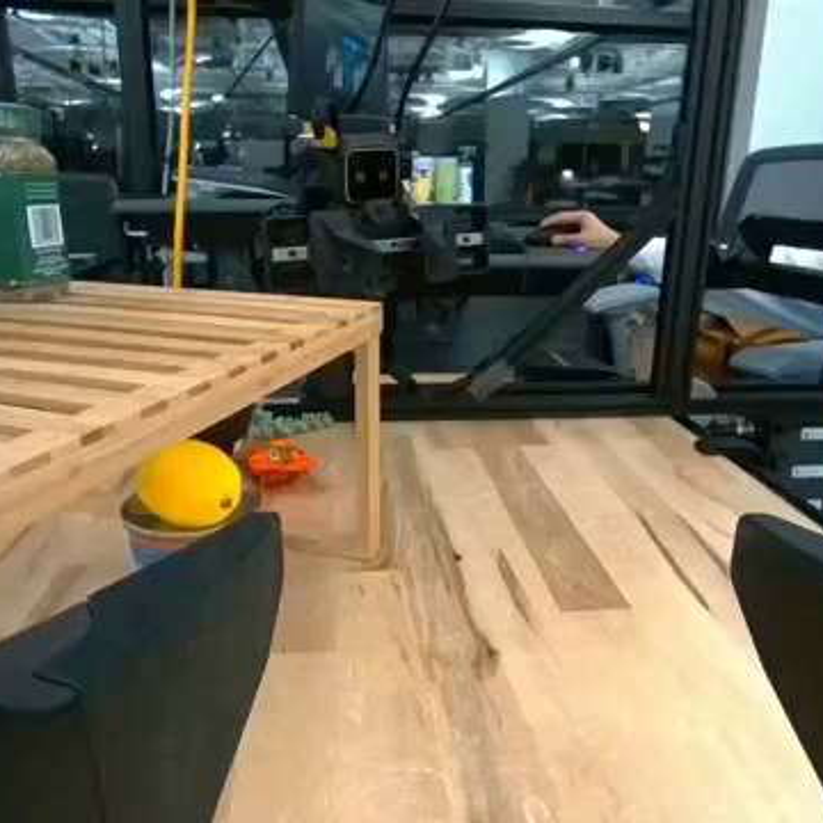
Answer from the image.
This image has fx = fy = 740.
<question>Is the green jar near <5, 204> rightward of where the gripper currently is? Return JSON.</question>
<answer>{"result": false}</answer>
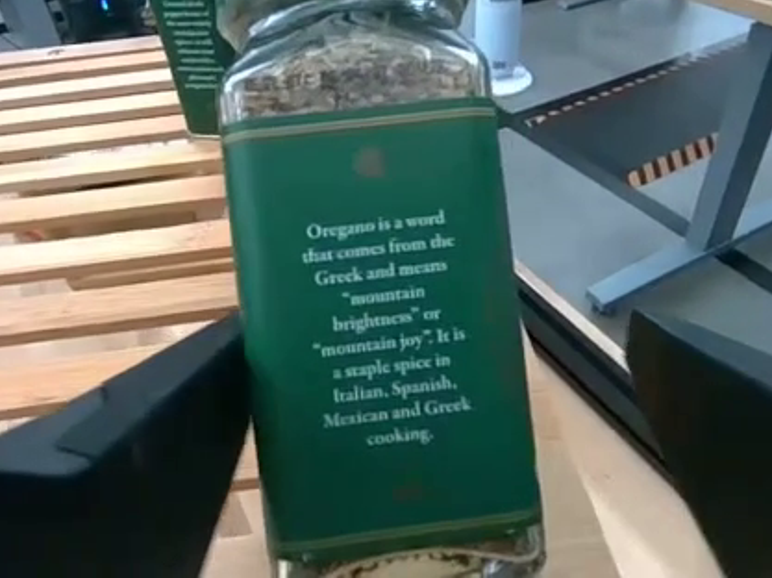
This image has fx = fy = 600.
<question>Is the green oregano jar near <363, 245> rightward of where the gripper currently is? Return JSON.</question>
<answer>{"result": false}</answer>
